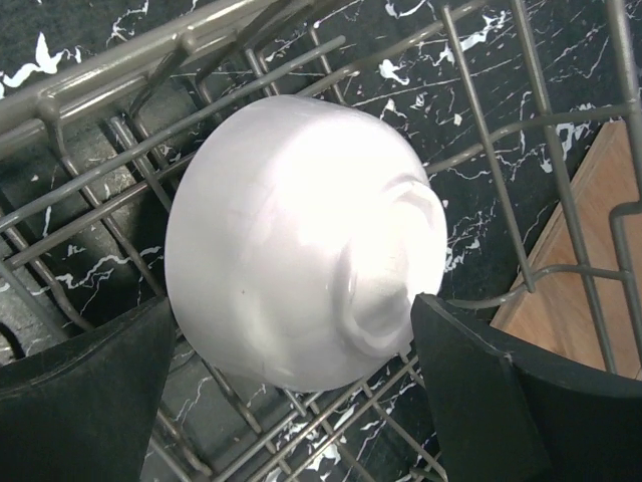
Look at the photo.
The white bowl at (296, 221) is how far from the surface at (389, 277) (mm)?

About 35 millimetres.

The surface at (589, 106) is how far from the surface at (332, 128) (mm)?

About 272 millimetres.

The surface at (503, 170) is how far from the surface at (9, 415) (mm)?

About 280 millimetres.

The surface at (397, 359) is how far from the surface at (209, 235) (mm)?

About 162 millimetres.

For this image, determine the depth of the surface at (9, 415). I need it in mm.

About 62 millimetres.

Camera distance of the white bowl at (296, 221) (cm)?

About 12.1 centimetres.

